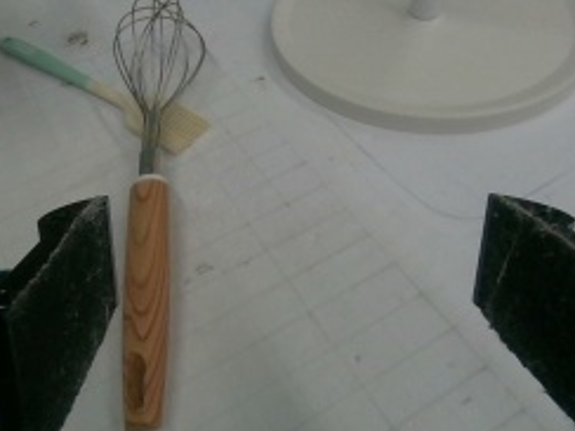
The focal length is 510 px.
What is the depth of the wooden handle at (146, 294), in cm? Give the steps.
Physical size ≈ 11.9 cm
Opposite edges: (146, 177), (146, 429)
Size in the image = 429 − 177 = 252 px
Distance from the camera = focal length × physical size ÷ size in the image = 510 × 11.9 ÷ 252 = 24.1 cm
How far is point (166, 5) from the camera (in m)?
0.408
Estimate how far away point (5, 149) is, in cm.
32.3
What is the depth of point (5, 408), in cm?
6.7
